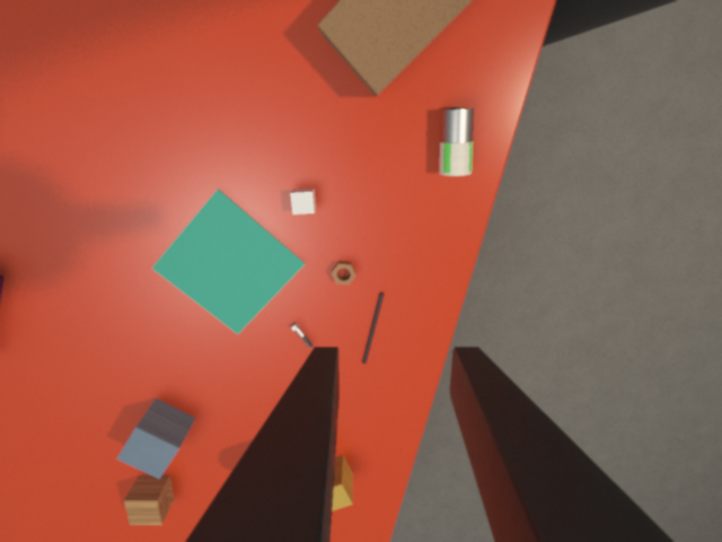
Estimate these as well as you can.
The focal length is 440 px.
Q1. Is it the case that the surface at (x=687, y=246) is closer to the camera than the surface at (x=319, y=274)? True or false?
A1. False.

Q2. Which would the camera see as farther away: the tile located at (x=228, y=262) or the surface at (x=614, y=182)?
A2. The surface at (x=614, y=182).

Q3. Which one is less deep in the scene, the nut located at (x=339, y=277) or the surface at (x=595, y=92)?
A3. The nut located at (x=339, y=277).

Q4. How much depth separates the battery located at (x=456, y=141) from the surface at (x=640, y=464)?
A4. Approx. 47.3 inches.

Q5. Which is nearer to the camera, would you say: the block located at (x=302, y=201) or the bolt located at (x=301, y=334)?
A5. The block.

